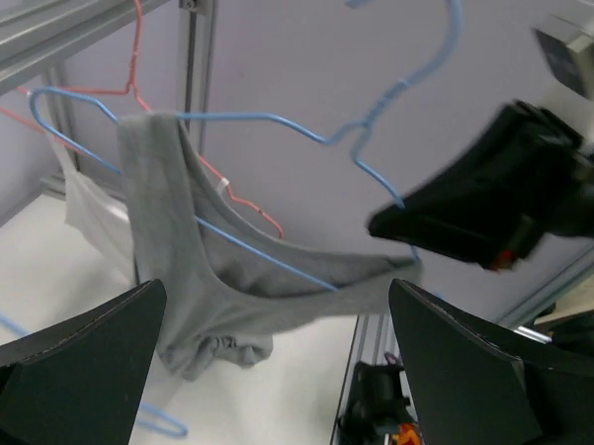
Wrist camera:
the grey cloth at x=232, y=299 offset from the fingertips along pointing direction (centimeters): 10.8
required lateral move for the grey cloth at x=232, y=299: left
